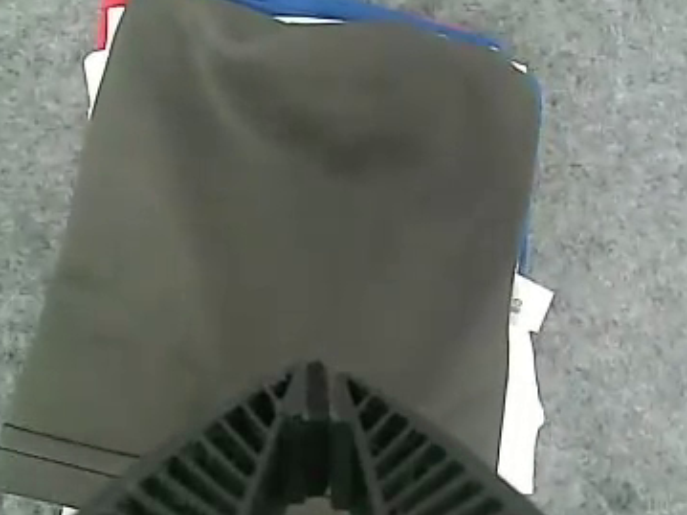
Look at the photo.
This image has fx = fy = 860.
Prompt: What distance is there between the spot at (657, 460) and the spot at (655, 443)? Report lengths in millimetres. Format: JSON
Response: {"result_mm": 7}

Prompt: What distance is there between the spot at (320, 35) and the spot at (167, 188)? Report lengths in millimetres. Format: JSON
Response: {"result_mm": 67}

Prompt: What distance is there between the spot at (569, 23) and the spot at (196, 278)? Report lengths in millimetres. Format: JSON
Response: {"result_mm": 210}

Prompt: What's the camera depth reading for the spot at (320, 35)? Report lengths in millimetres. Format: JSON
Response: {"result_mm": 266}

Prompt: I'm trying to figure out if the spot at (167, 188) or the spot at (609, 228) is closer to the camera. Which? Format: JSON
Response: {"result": "spot at (167, 188)"}

